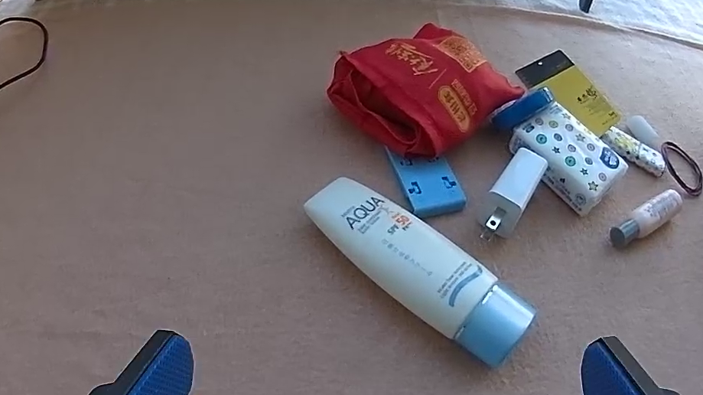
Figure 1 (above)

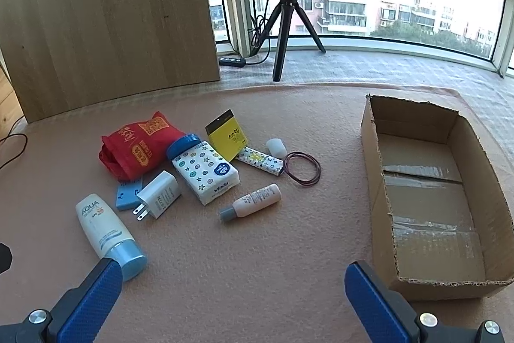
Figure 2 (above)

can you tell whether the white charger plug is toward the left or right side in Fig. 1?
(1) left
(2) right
2

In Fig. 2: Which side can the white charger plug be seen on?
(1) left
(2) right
1

